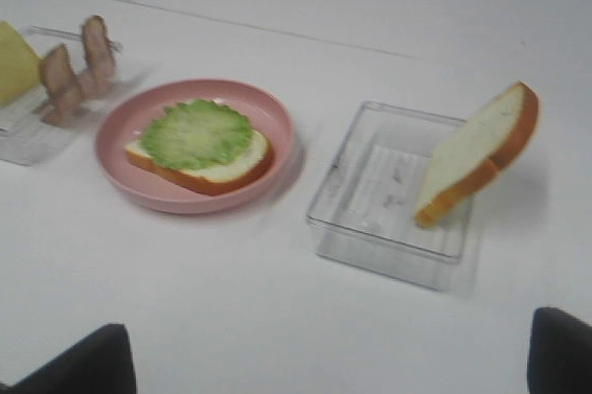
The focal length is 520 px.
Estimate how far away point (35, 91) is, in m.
0.65
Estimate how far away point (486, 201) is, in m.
0.53
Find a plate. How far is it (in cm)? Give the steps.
Position in the image: (142, 187)
Edge pixels: (95, 146), (293, 146)
Span in pixels = 293 − 95 = 198 px
Real span ≈ 19.8 cm
Depth = focal length × real span ÷ span in pixels = 520 × 19.8 ÷ 198 = 52.0 cm
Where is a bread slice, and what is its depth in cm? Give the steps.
Position in the image: (484, 145)
Edge pixels: (416, 203), (538, 100)
Span in pixels = √((538 − 416)² + (203 − 100)²) = 160 px
Real span ≈ 13.8 cm
Depth = focal length × real span ÷ span in pixels = 520 × 13.8 ÷ 160 = 44.9 cm
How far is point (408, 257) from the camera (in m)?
0.43
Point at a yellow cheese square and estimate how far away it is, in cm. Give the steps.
Position in the image: (13, 60)
Edge pixels: (14, 29), (14, 98)
Span in pixels = 98 − 29 = 69 px
Real span ≈ 8.7 cm
Depth = focal length × real span ÷ span in pixels = 520 × 8.7 ÷ 69 = 65.6 cm
